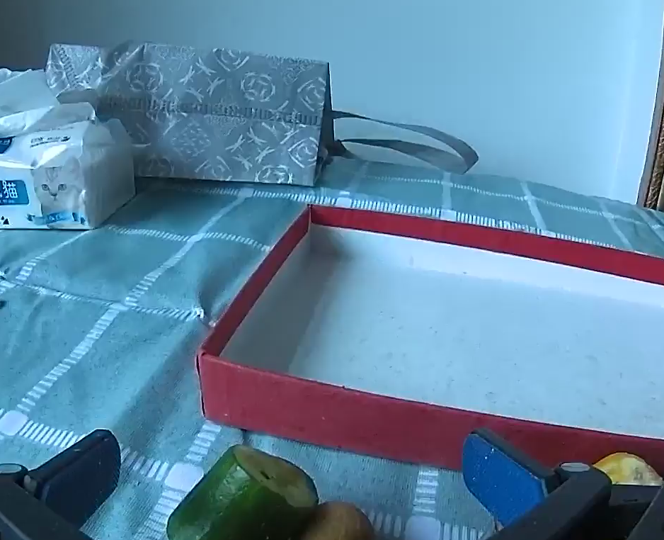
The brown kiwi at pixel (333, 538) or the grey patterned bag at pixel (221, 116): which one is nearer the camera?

the brown kiwi

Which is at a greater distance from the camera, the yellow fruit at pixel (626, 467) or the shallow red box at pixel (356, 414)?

the shallow red box

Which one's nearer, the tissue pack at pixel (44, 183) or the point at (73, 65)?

the tissue pack at pixel (44, 183)

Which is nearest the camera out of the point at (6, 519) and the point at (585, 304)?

the point at (6, 519)

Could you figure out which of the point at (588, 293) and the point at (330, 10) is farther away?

the point at (330, 10)

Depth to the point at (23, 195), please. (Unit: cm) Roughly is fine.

approximately 37 centimeters

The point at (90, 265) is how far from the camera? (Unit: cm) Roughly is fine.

approximately 33 centimeters

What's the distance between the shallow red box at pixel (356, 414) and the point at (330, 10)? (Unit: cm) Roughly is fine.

approximately 66 centimeters

